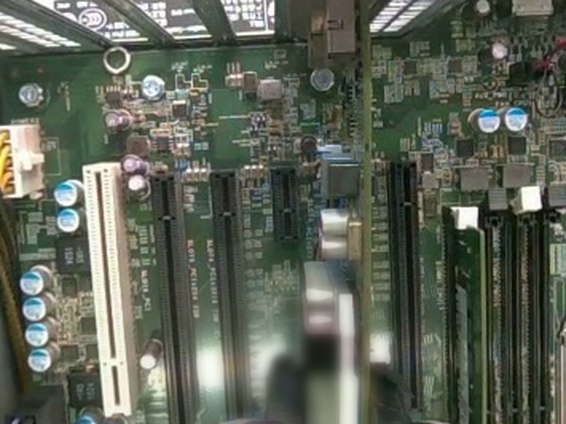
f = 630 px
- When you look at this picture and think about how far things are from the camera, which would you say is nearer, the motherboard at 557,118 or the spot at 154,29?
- The spot at 154,29
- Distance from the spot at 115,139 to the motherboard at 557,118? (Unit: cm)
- Roughly 15.5 cm
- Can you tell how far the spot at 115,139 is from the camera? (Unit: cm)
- Roughly 21.8 cm
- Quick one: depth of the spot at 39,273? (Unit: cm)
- Roughly 21.9 cm
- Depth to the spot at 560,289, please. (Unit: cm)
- Roughly 22.6 cm
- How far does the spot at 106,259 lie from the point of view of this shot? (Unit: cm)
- Roughly 21.3 cm
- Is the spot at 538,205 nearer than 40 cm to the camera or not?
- Yes
